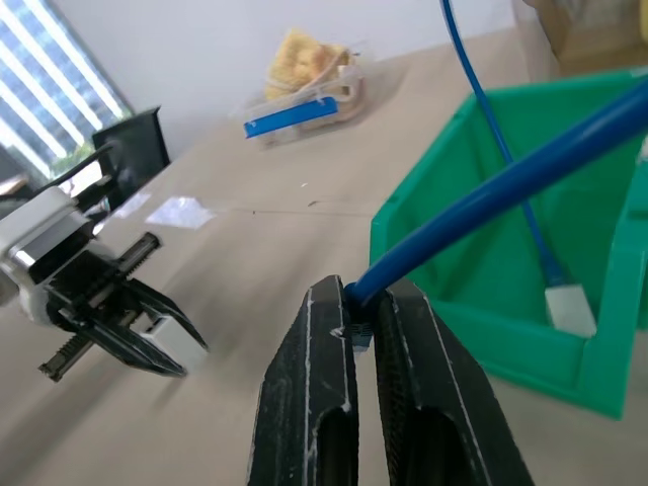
Q: What's the length of the vector from the surface at (238, 436) to the surface at (67, 259)? Answer in a sentence.
A: They're about 5.6 inches apart.
Q: What's the length of the vector from the surface at (27, 442) to the surface at (336, 67)? Answer in a sentence.
A: They're about 18.7 inches apart.
Q: What's the length of the vector from the surface at (502, 108) to the surface at (104, 383)? Answer in a sentence.
A: They're about 14.4 inches apart.
Q: If I'm looking through this camera, how far away is the surface at (27, 442)? Tell me briefly.
A: 12.3 inches, roughly.
Q: How far does the surface at (67, 259) lie from the point of view of this shot? Tell me briefly.
A: Somewhere near 8.9 inches.
Q: Need to know the nearer one: the surface at (238, 436) or the surface at (104, 383). Tell me briefly.
A: The surface at (238, 436), by the look of it.
